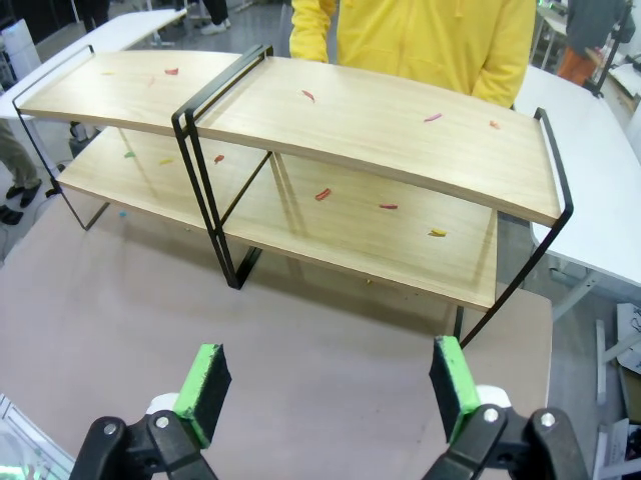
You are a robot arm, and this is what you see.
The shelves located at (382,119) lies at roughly 14.9 inches from the camera.
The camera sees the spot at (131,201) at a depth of 21.5 inches.
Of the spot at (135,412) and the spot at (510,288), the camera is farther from the spot at (135,412).
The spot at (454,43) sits 19.4 inches from the camera.
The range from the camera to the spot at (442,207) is 21.6 inches.
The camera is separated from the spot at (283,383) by 21.2 inches.
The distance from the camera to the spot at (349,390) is 21.0 inches.
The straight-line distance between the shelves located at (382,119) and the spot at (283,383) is 16.1 inches.
